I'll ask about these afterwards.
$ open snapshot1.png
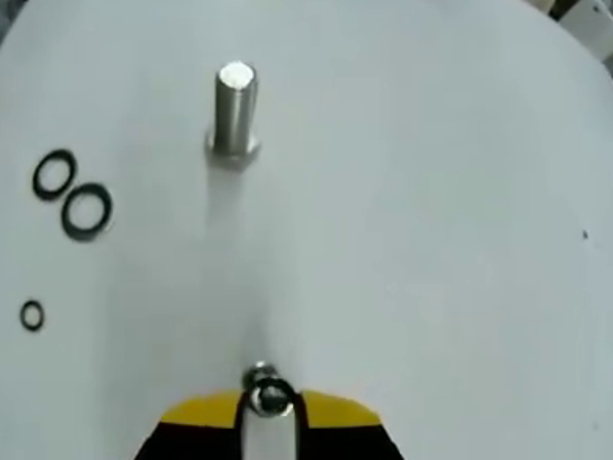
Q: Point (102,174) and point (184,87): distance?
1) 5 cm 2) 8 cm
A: 2)
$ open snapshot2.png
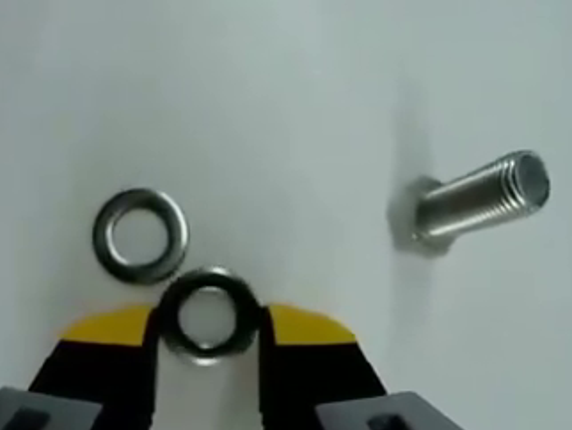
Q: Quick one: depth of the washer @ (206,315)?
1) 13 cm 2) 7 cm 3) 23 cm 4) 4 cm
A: 1)
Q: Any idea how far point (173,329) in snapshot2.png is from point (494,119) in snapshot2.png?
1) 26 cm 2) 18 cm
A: 2)
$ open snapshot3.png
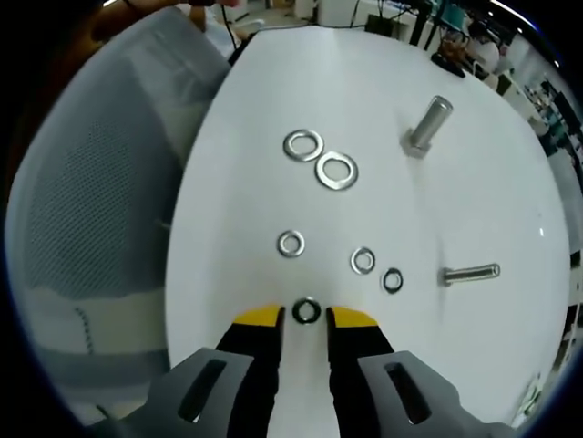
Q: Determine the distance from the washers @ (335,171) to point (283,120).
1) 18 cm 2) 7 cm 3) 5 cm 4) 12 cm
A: 2)
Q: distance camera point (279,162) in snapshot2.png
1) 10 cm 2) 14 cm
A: 2)
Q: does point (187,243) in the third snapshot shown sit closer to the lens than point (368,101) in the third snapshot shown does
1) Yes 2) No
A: 1)
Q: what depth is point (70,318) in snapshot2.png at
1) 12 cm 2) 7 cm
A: 1)
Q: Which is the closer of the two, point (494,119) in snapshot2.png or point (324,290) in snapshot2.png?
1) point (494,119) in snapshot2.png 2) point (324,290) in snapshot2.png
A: 2)
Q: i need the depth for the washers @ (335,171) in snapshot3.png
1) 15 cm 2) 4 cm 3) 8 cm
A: 1)
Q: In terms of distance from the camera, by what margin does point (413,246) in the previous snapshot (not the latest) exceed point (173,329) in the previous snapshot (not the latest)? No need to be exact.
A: 3 cm
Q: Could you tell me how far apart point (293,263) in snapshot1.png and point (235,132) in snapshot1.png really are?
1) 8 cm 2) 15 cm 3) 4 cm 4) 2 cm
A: 1)
